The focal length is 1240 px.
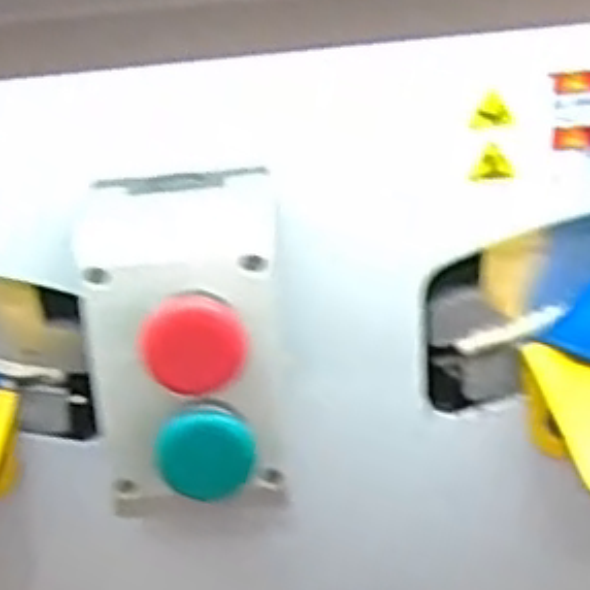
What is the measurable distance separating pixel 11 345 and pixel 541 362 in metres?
0.235

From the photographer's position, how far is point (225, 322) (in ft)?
1.472

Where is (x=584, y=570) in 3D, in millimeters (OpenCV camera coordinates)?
(136, 130, 596)

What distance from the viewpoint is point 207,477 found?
0.462m

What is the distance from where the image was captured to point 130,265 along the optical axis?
0.463 meters

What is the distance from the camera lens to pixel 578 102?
0.512 meters

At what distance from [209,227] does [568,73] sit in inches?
6.18

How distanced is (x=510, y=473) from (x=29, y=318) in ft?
0.771

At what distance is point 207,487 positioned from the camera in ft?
1.524

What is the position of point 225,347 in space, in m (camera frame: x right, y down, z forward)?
(-0.025, 0.019, 0.451)

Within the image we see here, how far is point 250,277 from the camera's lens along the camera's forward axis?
0.463 meters

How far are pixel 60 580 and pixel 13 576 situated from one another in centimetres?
2.3

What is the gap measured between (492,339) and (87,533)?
213 millimetres

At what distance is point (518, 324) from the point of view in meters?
0.565

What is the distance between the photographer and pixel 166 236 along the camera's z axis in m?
0.473

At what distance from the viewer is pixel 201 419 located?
457 mm

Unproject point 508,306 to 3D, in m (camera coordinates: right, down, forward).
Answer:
(0.094, 0.005, 0.564)
